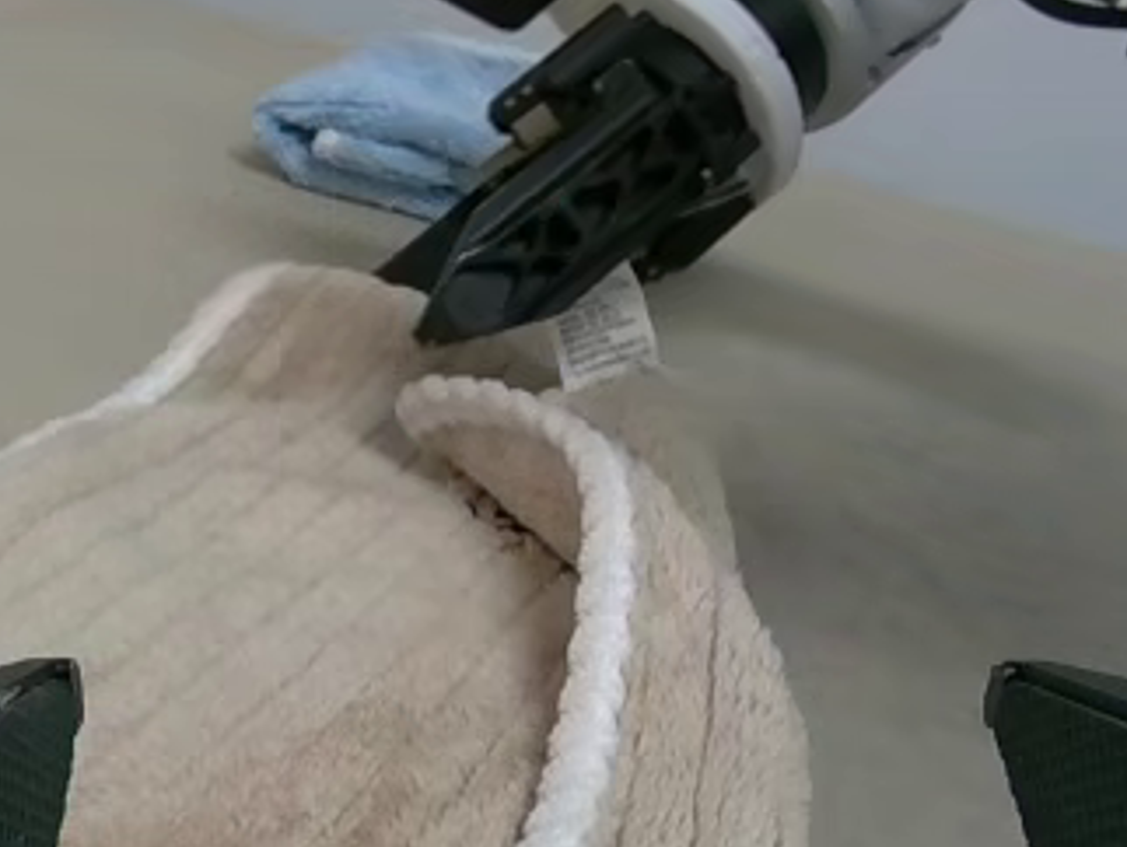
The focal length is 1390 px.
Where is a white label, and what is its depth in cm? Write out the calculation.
Location: (607, 341)
Edge pixels: (559, 342), (645, 313)
Apparent span = sqrt((645 - 559)^2 + (342 - 313)^2) = 91 px
Physical span ≈ 2.1 cm
Distance = focal length * physical span / apparent span = 1390 * 2.1 / 91 = 32.1 cm
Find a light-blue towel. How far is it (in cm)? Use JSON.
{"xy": [386, 131], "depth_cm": 49.1}
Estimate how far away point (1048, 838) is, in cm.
9.6
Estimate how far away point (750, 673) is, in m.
0.23
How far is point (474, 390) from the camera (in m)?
0.30
